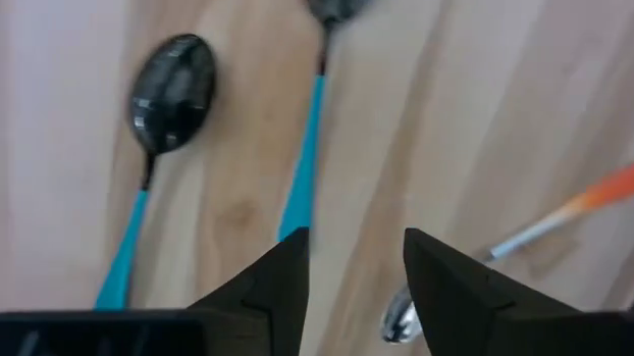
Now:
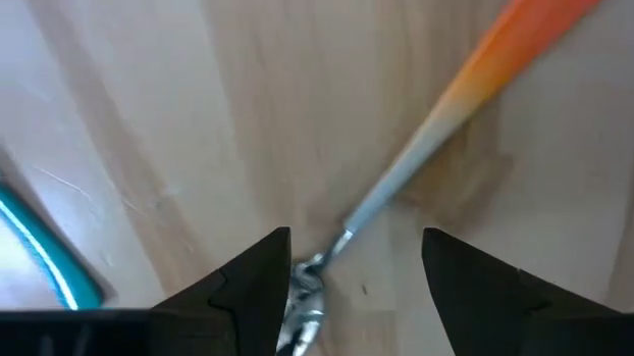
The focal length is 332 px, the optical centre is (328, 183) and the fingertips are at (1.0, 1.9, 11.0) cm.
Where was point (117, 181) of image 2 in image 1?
[379, 181]
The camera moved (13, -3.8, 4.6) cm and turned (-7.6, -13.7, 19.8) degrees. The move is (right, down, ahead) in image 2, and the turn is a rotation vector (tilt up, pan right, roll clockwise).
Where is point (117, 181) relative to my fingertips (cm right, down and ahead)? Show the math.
In image 1: (379, 181)
Lens distortion: small
Corrected for the turn = (379, 181) rotated by (7.6, 13.7, -19.8) degrees = (453, 103)
Disparity in x = 453 - 117 = 336 px
Pixels from centre = 453 - 328 = 125 px
Depth = (focal length * move right - pixels from centre * move ahead) / disparity = (332 * 13 - 125 * 4.6) / 336 = (4316 - 575) / 336 = 3741 / 336 = 11.1 cm
Right of the camera = (x - centre x) * depth / focal length = (117 - 328) * 11.1 / 332 = -7.1 cm
Down from the camera = (y - centre y) * depth / focal length = (181 - 183) * 11.1 / 332 = -0.1 cm
Offset = (right, down, depth) - fingertips = (-7.1, -0.1, 11.1) - (1.0, 1.9, 11.0) = (-8.1, -2.0, 0.1) cm
If I closed now, would that point be between the fingertips? no
